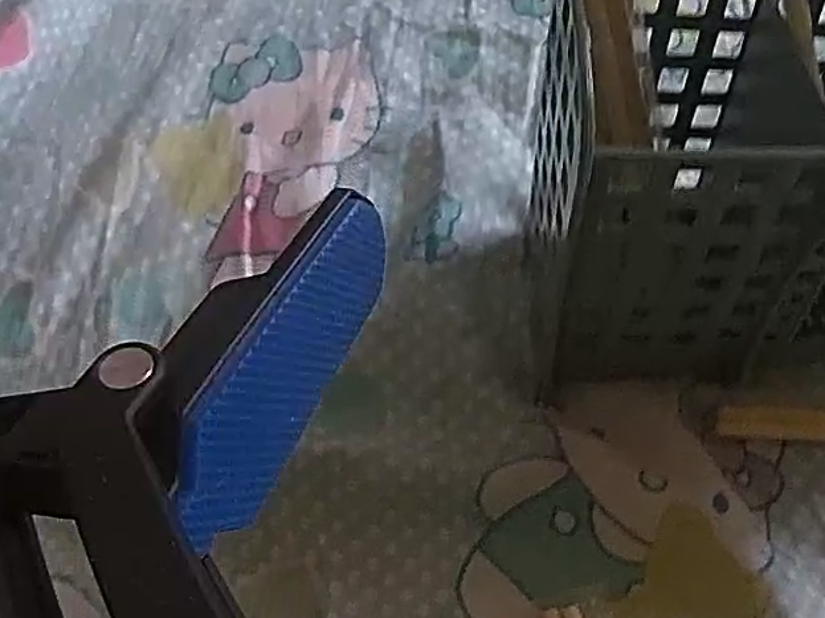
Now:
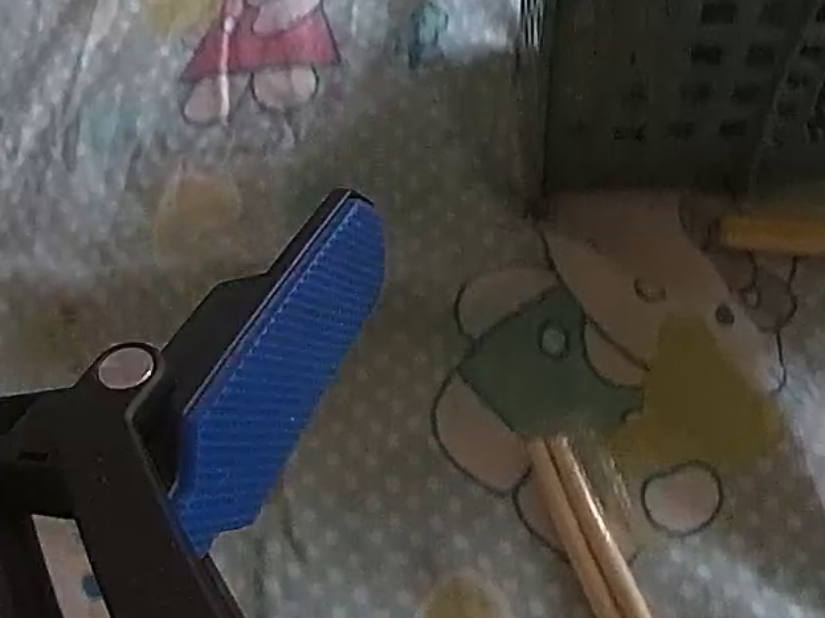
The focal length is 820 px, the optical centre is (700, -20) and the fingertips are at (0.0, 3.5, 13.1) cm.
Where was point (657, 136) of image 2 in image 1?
[661, 341]
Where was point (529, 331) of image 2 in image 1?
[542, 513]
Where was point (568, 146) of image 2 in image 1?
[579, 349]
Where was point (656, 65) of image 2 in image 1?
[662, 292]
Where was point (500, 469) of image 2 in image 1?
out of view
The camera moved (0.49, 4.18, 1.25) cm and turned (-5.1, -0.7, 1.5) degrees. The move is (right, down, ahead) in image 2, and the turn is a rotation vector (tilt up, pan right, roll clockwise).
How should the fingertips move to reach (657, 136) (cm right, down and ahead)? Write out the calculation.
In image 1: (661, 341)
Lens distortion: too large to triangulate
Estimated depth ≈ 21.0 cm
Right of the camera = (x − centre x) × depth ÷ focal length = (657 − 700) × 21.0 ÷ 820 = -1.1 cm
Down from the camera = (y − centre y) × depth ÷ focal length = (136 − (-20)) × 21.0 ÷ 820 = 4.0 cm
From the fingertips = (right, down, depth) − fingertips = (-1.1, 4.0, 21.0) − (0.0, 3.5, 13.1) = (-1.1, 0.5, 7.9) cm
If I closed now, would that point be between the fingertips? no
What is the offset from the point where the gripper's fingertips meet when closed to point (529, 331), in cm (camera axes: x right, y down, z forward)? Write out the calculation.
In image 1: (542, 513)
Lens distortion: too large to triangulate
Estimated depth ≈ 18.3 cm
Right of the camera ≈ -4.2 cm
Down from the camera ≈ 8.5 cm
From the fingertips = (right, down, depth) − fingertips = (-4.2, 8.5, 18.3) − (0.0, 3.5, 13.1) = (-4.2, 5.0, 5.2) cm
If I closed now, would that point be between the fingertips? no
